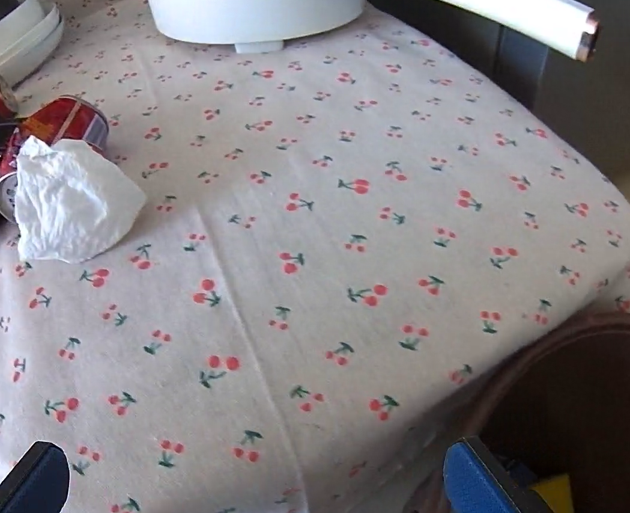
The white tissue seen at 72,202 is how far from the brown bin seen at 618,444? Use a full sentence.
The Euclidean distance from the brown bin seen at 618,444 to the white tissue seen at 72,202 measures 43.7 centimeters.
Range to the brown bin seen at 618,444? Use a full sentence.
Looking through the camera, the brown bin seen at 618,444 is about 29.4 centimeters away.
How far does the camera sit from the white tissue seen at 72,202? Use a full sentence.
From the viewpoint of this photo, the white tissue seen at 72,202 is 20.6 centimeters away.
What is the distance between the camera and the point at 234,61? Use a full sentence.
The distance from the camera to the point at 234,61 comes out to 35.9 centimeters.
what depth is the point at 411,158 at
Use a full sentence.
The distance between the lens and the point at 411,158 is 27.1 centimeters.
